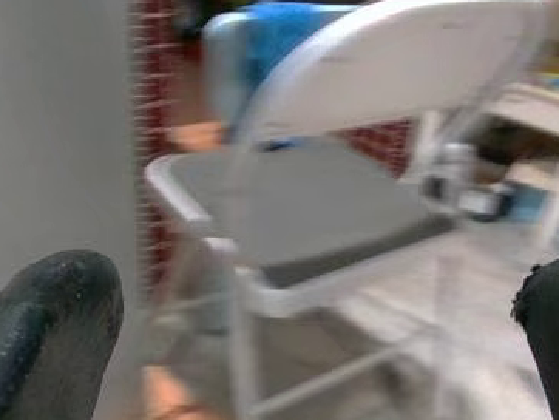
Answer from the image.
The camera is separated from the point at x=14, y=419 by 6.2 centimetres.
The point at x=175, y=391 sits 82.9 centimetres from the camera.
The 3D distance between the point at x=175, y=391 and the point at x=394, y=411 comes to 43.3 centimetres.
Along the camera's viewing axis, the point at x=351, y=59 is 61.9 centimetres out.
